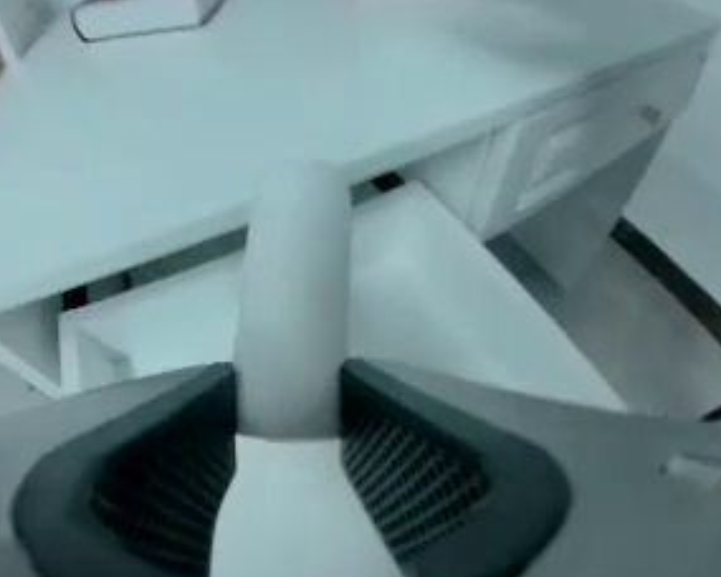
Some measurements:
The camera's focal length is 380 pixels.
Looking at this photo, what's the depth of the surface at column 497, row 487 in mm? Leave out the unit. 62
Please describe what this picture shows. The picture shows a gripper with dark, ridged fingertips holding a pale, rounded object in front of a white desk with an open drawer.
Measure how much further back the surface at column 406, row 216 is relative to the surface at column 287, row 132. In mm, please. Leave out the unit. 138
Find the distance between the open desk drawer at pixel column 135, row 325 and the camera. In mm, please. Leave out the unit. 267
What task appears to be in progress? The gripper appears to be moving a pale, rounded object at a desk with an open drawer, possibly to place it in the drawer or take it out.
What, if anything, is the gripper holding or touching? The gripper is holding a smooth, pale, rounded object between its two dark, ridged fingertips.
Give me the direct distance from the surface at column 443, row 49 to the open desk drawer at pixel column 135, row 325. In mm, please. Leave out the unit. 334
